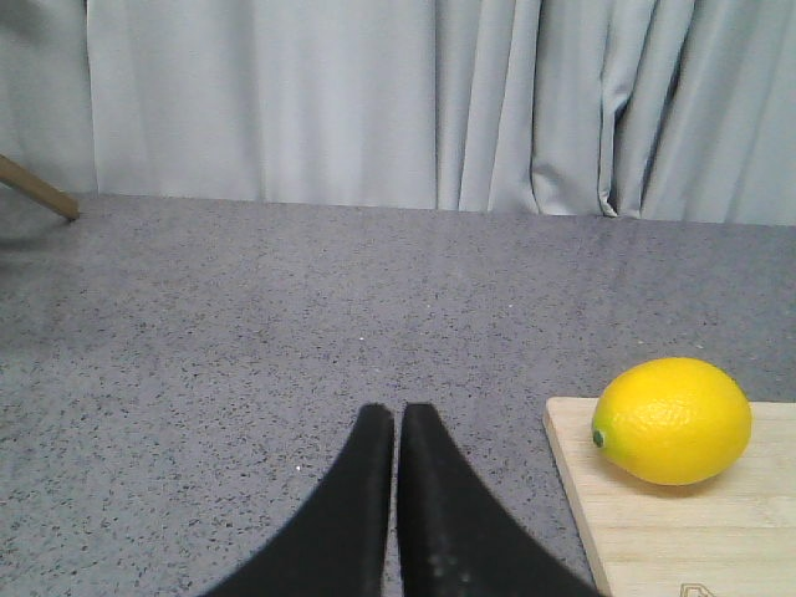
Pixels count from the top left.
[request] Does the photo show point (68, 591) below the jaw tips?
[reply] yes
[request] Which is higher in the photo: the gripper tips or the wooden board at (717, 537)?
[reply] the gripper tips
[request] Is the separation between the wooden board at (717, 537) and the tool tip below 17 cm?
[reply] no
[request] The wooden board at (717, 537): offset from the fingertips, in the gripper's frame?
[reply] 16.5 cm to the right, 16.6 cm down, 14.9 cm forward
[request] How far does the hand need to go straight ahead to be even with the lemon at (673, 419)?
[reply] about 16.9 cm
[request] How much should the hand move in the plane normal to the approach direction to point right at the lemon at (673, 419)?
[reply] 14.2 cm to the right, 10.8 cm down
